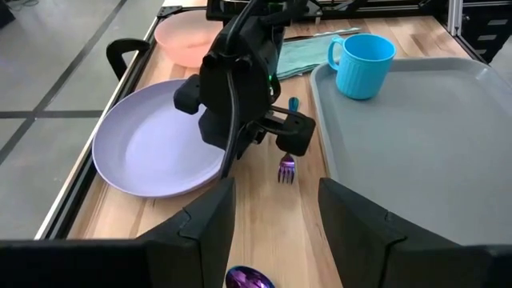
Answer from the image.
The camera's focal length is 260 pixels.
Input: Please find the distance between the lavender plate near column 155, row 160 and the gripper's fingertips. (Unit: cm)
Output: Approximately 35.6 cm
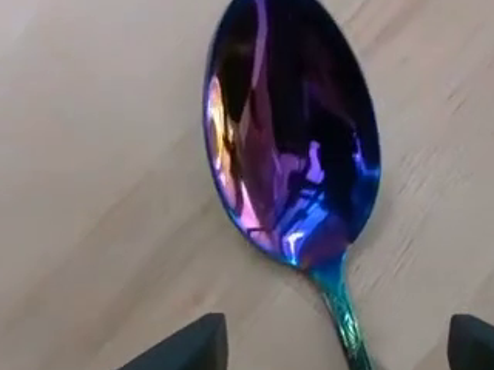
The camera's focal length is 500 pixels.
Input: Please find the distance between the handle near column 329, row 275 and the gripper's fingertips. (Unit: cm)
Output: Approximately 2.4 cm
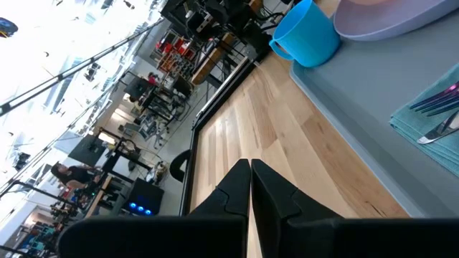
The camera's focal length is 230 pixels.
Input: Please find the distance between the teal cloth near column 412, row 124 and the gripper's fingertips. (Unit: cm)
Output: Approximately 19.4 cm
